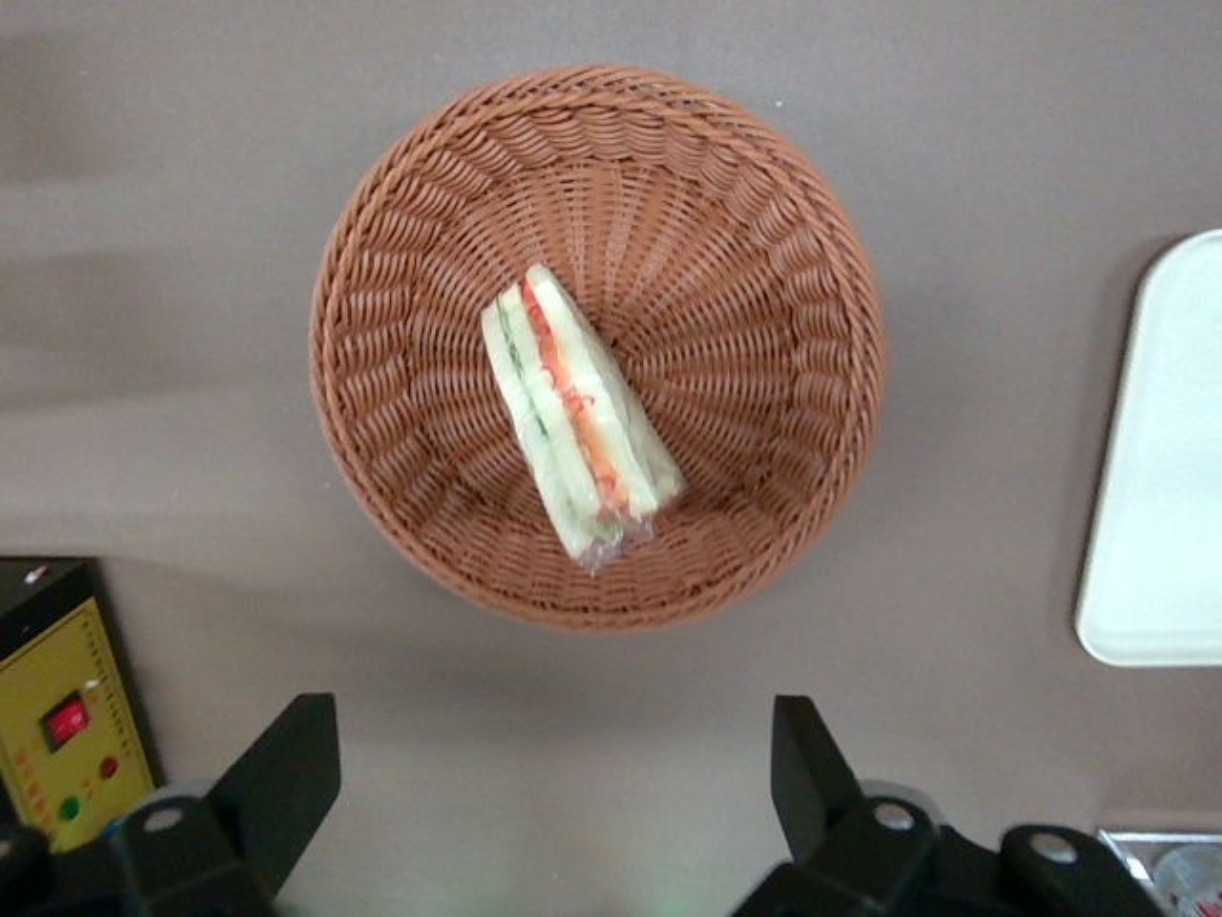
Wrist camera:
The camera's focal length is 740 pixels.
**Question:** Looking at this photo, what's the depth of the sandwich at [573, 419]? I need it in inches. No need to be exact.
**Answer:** Roughly 14 in.

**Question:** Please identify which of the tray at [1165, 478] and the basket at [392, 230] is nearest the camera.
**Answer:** The basket.

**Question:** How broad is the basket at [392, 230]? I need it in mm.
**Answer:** Roughly 289 mm.

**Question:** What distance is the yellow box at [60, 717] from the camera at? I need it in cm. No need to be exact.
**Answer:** Roughly 46 cm.

